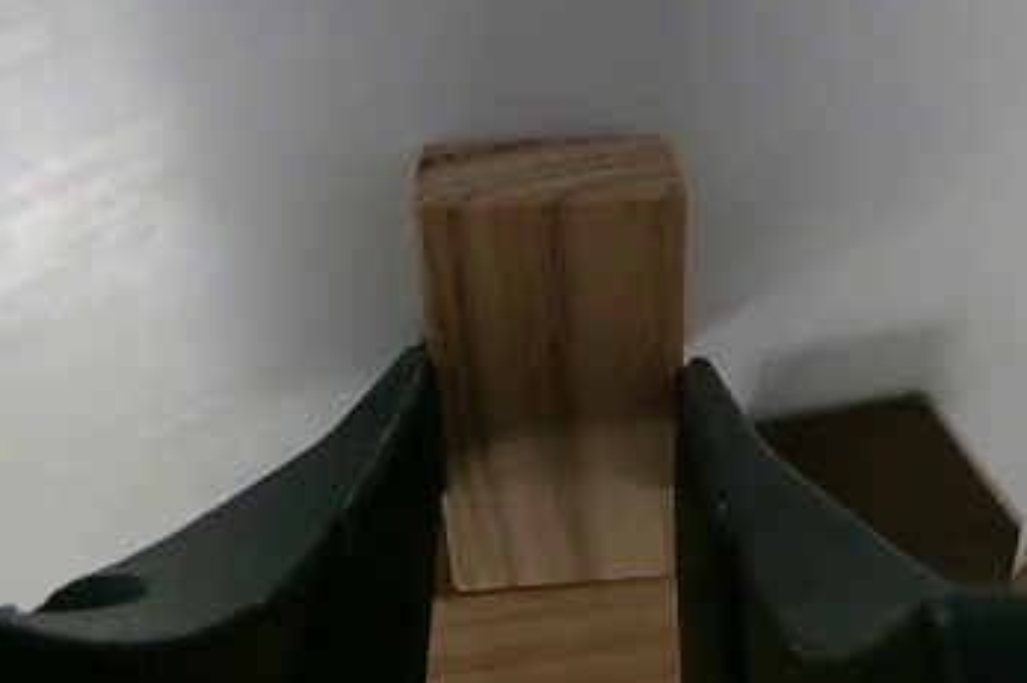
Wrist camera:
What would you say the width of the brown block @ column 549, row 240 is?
28 millimeters.

